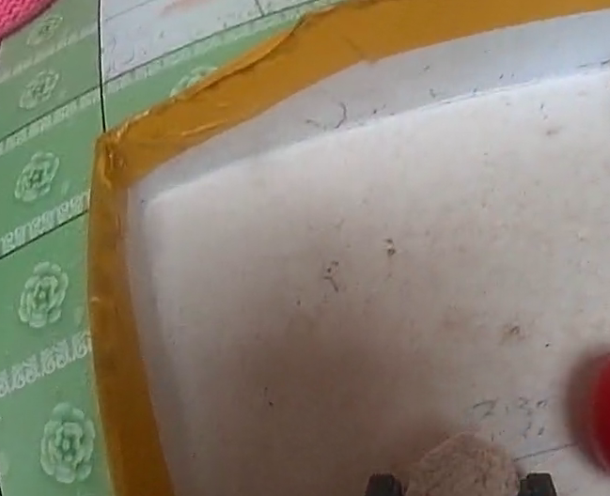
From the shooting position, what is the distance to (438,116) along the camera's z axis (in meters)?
0.172

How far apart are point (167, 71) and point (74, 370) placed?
0.113 metres

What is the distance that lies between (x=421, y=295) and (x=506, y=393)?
0.108 feet

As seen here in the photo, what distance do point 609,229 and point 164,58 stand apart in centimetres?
17.1

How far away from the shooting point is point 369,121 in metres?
0.174

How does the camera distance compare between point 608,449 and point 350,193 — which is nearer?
point 608,449

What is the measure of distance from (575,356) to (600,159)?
0.213 ft

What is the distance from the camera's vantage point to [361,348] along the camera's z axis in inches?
5.51

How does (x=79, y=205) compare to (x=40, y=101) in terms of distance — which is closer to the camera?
(x=79, y=205)

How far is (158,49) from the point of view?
0.219 metres

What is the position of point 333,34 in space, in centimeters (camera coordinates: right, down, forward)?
(0.5, -5.6, 14.6)

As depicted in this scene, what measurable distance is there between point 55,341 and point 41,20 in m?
0.182

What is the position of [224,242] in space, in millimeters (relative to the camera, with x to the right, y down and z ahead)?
(-23, -2, 162)

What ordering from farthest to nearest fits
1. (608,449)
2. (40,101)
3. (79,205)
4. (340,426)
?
(40,101) → (79,205) → (340,426) → (608,449)

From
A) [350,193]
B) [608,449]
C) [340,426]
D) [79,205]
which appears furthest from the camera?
[79,205]

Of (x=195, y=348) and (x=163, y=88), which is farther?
(x=163, y=88)

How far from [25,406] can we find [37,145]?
10.2cm

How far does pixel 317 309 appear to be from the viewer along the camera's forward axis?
0.483 ft

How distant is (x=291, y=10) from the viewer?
8.44 inches

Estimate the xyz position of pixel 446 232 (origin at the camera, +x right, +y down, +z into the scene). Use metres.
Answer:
(0.038, -0.004, 0.152)

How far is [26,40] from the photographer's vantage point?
250 millimetres

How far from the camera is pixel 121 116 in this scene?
20.2 centimetres

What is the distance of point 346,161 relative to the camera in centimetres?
16.9
